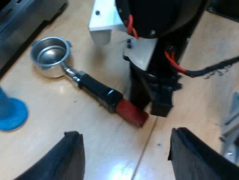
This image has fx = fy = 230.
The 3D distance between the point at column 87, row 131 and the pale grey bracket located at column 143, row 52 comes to 0.15 m.
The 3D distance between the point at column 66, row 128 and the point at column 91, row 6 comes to 0.26 m.
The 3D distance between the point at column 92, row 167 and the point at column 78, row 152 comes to 0.21 m.
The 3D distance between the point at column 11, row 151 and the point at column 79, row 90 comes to 0.13 m.
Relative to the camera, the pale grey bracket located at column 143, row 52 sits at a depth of 0.24 m.
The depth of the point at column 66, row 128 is 0.33 m.
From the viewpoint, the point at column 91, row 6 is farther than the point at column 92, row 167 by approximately 0.16 m.
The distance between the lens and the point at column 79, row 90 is 0.36 m.
